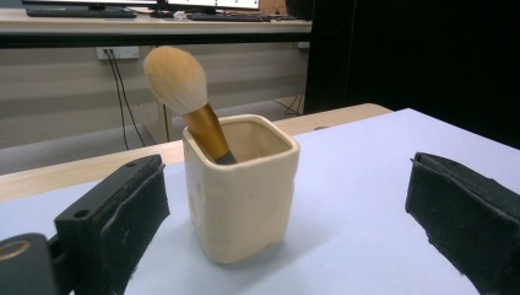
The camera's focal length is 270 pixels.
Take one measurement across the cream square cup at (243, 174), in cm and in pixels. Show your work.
Real span ≈ 13.0 cm
Endpoints: (238, 116), (250, 256)
Apparent span = √((250 − 238)² + (256 − 116)²) = 141 px
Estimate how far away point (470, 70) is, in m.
0.989
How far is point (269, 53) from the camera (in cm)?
166.5
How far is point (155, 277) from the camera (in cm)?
22.6
